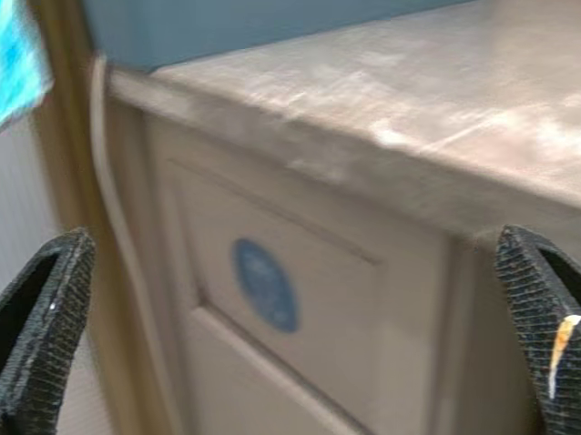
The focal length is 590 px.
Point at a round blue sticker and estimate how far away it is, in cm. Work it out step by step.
Pixel: (263, 279)
Edges: (236, 239), (295, 330)
Size in the image = sqrt((295 - 236)**2 + (330 - 239)**2) = 108 px
Physical size ~ 10.8 cm
Depth = focal length * physical size / size in the image = 590 * 10.8 / 108 = 59.0 cm
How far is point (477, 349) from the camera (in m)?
0.41
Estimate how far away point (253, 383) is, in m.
0.67
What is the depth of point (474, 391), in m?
0.44
